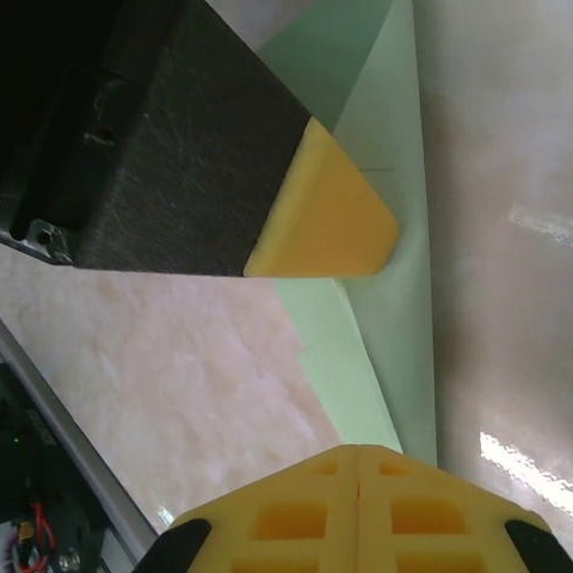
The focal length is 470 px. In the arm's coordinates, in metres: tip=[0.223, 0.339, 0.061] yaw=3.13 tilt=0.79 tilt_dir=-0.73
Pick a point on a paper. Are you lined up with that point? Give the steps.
Paper: at (346, 56)
Going straight down, the gripper lands at: (472, 418)
Offset right in the image ≈ -0.036 m
Offset up in the image ≈ 0.114 m
Image right, in the arm's axes = (cos(yaw), sin(yaw)) = (cos(3.13), sin(3.13)) = (-1.000, 0.012)
Image up, in the arm's axes = (-sin(yaw), cos(yaw)) = (-0.012, -1.000)
Move = offset right · image right + offset up · image up = -0.036 · (-1.000, 0.012) + 0.114 · (-0.012, -1.000) = (0.035, -0.114) m
New position = tip + move = (0.223, 0.339) + (0.035, -0.114) = (0.258, 0.225) m
Distance to move = √(0.035² + (-0.114)²) = 0.119 m
Lined up (within 0.02 m)? 0.119 ≥ 0.02, so no
